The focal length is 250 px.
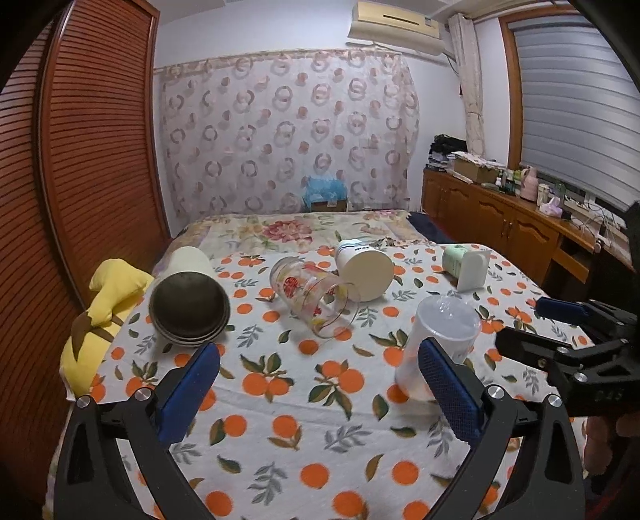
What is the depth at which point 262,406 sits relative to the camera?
19.0 centimetres

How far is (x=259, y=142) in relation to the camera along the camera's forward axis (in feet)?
6.016

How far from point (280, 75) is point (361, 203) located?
1381mm

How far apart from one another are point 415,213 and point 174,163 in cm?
202.6

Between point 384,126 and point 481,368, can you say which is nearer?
point 481,368

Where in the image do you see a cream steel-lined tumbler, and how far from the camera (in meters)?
(187, 296), 0.269 meters

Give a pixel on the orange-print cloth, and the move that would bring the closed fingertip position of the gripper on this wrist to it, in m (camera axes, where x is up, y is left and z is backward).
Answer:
(303, 431), offset (-0.094, 0.013, -0.039)

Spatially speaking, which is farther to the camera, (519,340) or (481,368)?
(481,368)

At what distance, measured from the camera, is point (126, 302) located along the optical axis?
0.454 meters

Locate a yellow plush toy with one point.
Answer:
[100, 315]

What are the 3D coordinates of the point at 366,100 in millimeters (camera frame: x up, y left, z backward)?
(1488, -406, -1727)

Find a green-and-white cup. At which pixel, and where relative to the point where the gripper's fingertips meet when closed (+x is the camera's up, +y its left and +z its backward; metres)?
(466, 263), offset (0.047, -0.213, -0.183)

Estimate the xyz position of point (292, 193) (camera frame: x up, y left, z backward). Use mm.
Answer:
(696, 240, -2105)

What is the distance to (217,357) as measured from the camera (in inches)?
4.21

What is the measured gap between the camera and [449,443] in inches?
5.74

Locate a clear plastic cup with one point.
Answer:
(441, 337)

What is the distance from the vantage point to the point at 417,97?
1.708 metres

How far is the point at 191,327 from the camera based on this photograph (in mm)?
263

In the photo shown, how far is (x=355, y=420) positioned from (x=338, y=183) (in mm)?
2085

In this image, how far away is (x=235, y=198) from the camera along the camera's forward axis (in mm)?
2034

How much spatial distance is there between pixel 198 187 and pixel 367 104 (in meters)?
1.662

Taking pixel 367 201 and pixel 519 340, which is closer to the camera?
pixel 519 340

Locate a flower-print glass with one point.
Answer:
(312,296)
